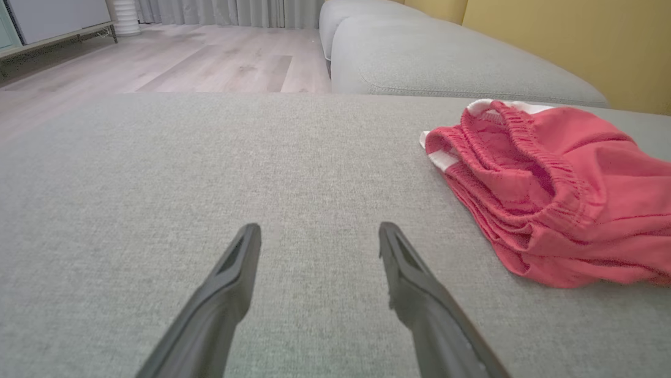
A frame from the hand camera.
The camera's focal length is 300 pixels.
Who's farther from the camera here, the spot at pixel (x=7, y=18) or the spot at pixel (x=364, y=113)?
spot at pixel (x=7, y=18)
Who's farther from the camera here, the spot at pixel (x=409, y=51) or the spot at pixel (x=498, y=3)?
spot at pixel (x=498, y=3)
Who's farther from the camera here, the spot at pixel (x=480, y=255) or the spot at pixel (x=207, y=188)?
spot at pixel (x=207, y=188)
The spot at pixel (x=524, y=162) is how far from the camera (centimetres)? Round it. Digits only.
20
I need the actual distance from the spot at pixel (x=364, y=113) to the spot at pixel (x=524, y=162), not the on-screen one. Give it in centimetres. Round it. Digits only.
17
What distance is there between the spot at pixel (x=498, y=3) and the spot at pixel (x=480, y=255) (centimetres)? Round it. Digits only.
138
